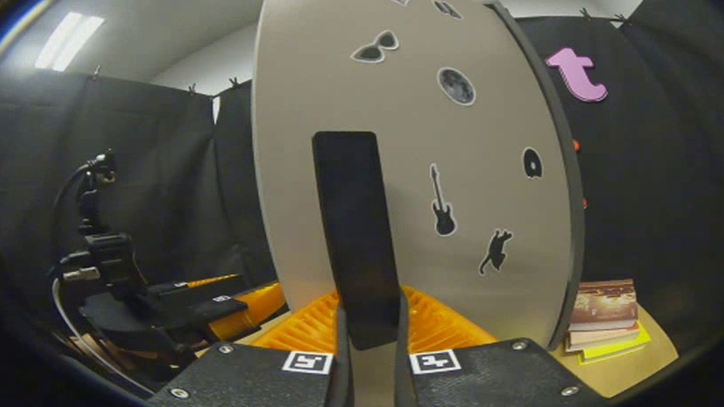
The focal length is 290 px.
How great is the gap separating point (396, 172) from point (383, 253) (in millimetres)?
57

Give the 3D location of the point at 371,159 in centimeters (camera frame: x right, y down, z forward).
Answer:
(0.4, -2.4, 13.3)

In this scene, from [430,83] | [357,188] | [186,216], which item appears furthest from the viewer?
[186,216]

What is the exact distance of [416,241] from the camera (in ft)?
0.54

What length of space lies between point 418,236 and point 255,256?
3.610 ft

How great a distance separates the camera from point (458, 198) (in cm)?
17.3

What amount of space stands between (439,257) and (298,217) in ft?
0.29

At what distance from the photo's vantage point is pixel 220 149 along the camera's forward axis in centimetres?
111.0

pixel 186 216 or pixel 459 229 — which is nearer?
pixel 459 229

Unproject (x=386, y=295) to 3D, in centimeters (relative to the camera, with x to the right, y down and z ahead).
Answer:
(1.2, 5.3, 13.4)

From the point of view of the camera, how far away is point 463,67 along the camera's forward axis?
18.9 centimetres

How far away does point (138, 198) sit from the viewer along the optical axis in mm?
834

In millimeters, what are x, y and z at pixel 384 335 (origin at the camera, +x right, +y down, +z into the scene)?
(12, 82, 137)

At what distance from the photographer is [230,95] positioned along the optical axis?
3.656ft

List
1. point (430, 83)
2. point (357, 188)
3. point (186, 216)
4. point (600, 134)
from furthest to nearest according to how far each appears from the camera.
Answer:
point (186, 216) > point (600, 134) > point (430, 83) > point (357, 188)

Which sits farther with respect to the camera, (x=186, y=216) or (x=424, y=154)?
(x=186, y=216)

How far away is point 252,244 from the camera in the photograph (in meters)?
1.12

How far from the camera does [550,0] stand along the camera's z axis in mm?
1067

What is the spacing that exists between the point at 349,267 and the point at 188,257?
0.99 m

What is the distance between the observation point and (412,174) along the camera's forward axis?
167 millimetres

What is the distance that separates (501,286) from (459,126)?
0.433 ft

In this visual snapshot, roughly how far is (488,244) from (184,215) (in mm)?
1038

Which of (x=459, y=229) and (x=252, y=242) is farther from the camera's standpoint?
(x=252, y=242)
